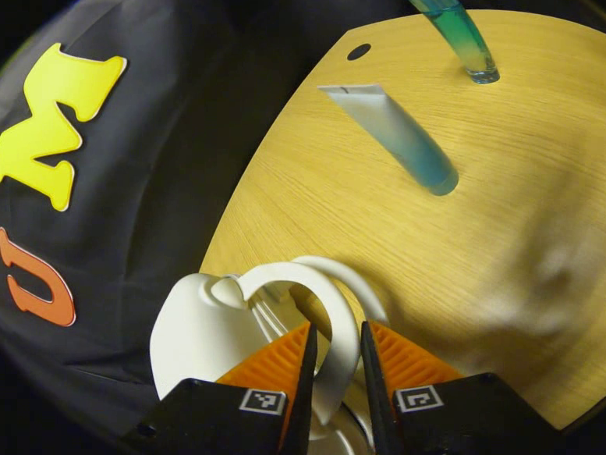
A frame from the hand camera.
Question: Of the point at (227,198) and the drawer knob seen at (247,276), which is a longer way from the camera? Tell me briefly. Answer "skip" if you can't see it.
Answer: skip

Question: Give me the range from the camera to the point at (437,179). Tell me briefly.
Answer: Roughly 15.7 cm from the viewpoint.

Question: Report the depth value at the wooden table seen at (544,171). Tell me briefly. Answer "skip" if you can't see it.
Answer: I'd estimate 11.1 cm.

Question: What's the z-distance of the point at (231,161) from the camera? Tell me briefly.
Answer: Roughly 53.6 cm from the viewpoint.

